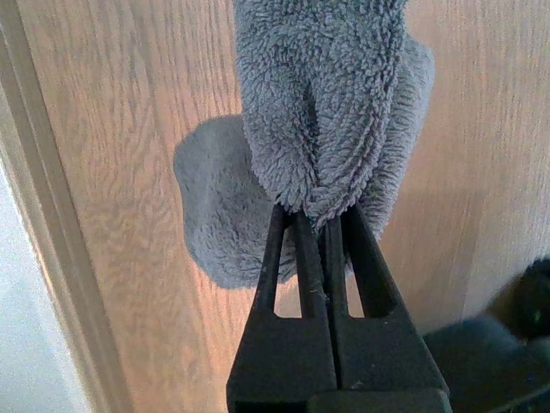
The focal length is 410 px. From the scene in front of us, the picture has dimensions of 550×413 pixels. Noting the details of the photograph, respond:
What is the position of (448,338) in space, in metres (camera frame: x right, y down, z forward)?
(0.205, 0.157, 0.481)

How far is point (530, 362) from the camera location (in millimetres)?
353

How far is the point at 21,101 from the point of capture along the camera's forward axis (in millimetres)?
402

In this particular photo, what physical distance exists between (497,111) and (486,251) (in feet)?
0.595

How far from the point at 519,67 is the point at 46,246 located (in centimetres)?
53.9

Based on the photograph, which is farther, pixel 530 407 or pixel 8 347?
pixel 8 347

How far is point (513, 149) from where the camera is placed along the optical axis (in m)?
0.468

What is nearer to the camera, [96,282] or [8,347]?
[8,347]

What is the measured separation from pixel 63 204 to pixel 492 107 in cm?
49.1

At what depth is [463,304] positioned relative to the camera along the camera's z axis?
22.13 inches

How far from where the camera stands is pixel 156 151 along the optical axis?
1.529ft

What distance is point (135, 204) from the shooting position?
0.495 m

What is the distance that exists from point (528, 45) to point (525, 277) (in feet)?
0.898

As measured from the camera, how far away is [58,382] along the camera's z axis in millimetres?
482

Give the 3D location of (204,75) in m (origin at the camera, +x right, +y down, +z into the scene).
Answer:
(-0.073, -0.136, 0.431)

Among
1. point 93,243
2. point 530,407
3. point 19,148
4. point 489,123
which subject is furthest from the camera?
point 93,243

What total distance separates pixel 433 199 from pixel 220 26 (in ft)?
1.020

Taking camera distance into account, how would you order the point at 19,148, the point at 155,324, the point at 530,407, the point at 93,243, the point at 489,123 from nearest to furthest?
the point at 530,407 < the point at 19,148 < the point at 489,123 < the point at 93,243 < the point at 155,324

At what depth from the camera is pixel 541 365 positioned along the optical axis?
34.4 centimetres

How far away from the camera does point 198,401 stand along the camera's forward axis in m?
0.642

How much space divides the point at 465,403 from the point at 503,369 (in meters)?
0.047

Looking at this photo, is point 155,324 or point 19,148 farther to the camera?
point 155,324

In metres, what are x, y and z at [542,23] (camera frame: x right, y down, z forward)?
(0.268, -0.183, 0.410)
